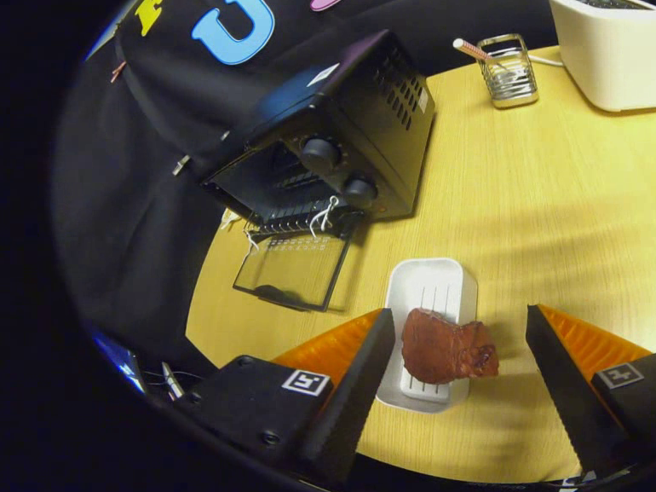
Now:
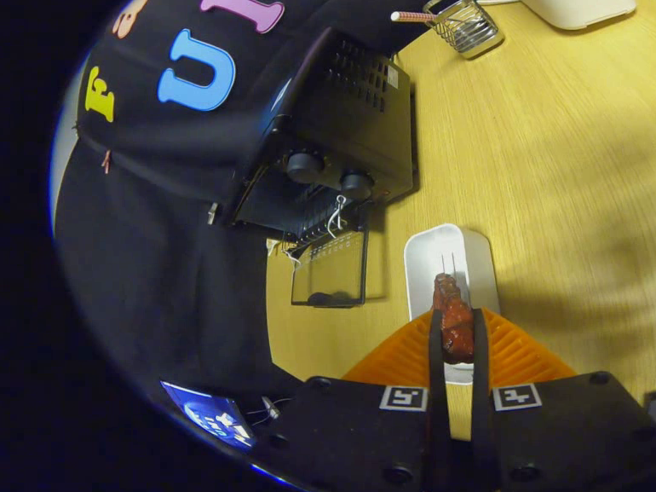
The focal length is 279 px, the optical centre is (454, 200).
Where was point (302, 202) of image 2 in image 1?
[279, 189]
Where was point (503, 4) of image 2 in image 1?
[547, 65]
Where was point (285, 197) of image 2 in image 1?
[264, 177]
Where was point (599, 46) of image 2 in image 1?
[624, 132]
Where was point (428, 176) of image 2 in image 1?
[426, 206]
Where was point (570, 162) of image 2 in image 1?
[571, 230]
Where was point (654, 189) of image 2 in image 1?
[640, 270]
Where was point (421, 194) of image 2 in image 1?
[414, 223]
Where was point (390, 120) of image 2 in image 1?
[410, 141]
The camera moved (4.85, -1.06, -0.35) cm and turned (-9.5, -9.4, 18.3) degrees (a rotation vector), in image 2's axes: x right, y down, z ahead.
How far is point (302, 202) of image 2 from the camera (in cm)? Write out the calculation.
Same point in image 1: (279, 189)
Lens distortion: too large to triangulate
Depth by eye: about 50.4 cm
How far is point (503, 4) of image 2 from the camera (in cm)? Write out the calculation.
Same point in image 1: (547, 65)
Lens distortion: too large to triangulate
Depth by eye: about 36.8 cm
